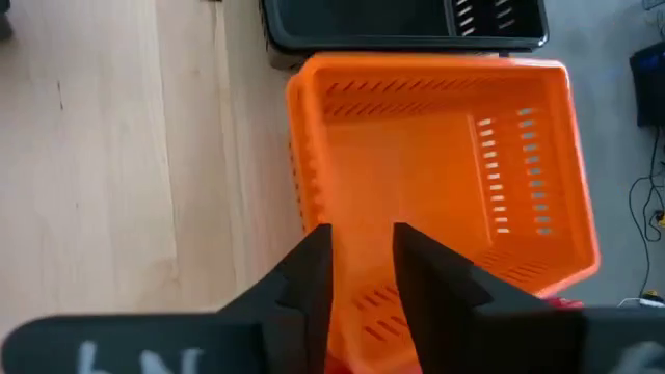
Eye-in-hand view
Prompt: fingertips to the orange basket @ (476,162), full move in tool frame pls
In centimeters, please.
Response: right by 15.1 centimeters; down by 5.0 centimeters; forward by 26.3 centimeters

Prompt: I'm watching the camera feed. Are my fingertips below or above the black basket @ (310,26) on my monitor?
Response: below

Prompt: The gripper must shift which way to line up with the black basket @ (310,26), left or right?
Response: left

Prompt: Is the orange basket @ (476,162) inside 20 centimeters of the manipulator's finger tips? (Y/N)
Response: N

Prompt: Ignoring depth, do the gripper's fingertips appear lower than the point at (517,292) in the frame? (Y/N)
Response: N

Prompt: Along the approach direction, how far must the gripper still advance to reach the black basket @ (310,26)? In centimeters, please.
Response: about 30.2 centimeters

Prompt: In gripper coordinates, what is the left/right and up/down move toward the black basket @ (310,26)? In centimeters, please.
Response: left by 3.2 centimeters; up by 9.0 centimeters

